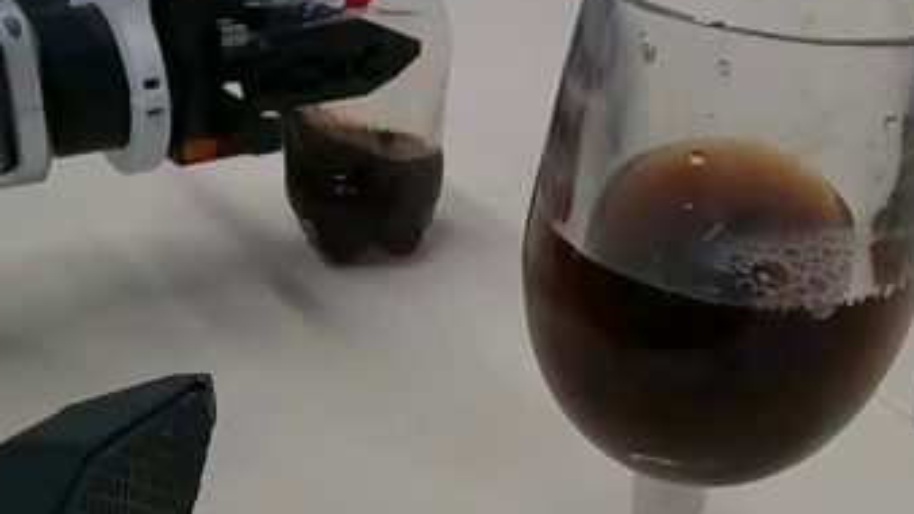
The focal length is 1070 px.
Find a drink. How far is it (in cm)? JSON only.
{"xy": [707, 344], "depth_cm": 17.8}
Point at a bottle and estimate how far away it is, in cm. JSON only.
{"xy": [363, 163], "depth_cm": 40.8}
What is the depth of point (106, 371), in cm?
36.5
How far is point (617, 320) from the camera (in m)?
0.184
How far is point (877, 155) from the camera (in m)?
0.166
